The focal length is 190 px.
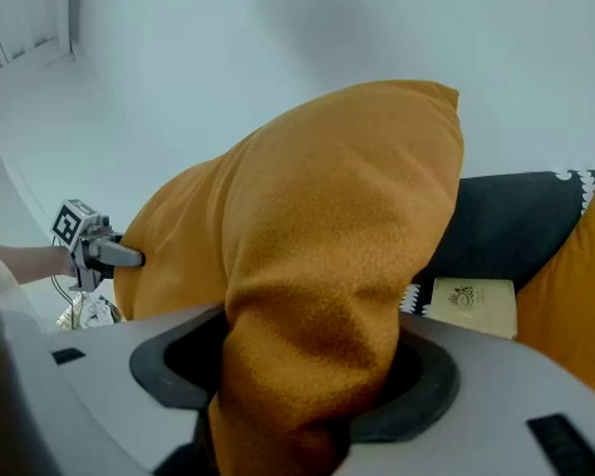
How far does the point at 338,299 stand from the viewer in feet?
0.24

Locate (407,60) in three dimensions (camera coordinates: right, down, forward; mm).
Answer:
(224, -334, 246)

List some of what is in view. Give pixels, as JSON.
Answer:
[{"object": "fabric", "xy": [324, 253]}]

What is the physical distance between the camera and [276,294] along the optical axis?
8.0cm

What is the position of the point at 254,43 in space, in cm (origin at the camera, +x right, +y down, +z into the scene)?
(-11.2, -51.3, 33.9)

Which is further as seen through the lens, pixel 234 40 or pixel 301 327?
pixel 234 40

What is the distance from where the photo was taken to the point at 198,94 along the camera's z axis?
1.762ft

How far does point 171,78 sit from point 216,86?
0.31 metres

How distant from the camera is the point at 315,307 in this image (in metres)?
0.07

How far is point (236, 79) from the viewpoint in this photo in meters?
0.44

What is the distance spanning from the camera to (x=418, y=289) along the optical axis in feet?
1.80

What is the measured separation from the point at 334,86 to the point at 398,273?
463 millimetres

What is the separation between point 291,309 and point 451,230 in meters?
0.48

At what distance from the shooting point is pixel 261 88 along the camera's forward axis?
0.43m

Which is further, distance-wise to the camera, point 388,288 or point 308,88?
point 308,88

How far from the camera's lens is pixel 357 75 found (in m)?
0.32

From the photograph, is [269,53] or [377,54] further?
[269,53]

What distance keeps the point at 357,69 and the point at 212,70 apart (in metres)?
0.48
